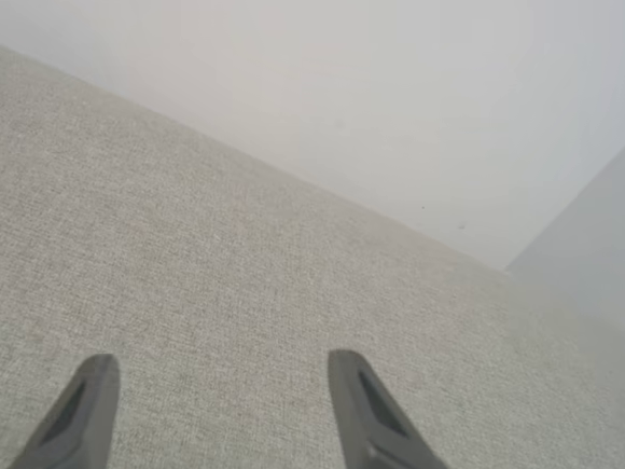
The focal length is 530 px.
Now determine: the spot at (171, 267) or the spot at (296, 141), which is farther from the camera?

The spot at (296, 141).

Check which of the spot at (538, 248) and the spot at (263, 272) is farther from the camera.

The spot at (538, 248).

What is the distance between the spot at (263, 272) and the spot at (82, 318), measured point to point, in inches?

4.6 inches.

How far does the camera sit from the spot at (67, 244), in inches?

9.9 inches.

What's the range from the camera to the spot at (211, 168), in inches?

15.3 inches.

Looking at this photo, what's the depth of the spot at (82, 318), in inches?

8.8 inches.

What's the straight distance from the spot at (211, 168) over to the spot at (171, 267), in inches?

5.2 inches.

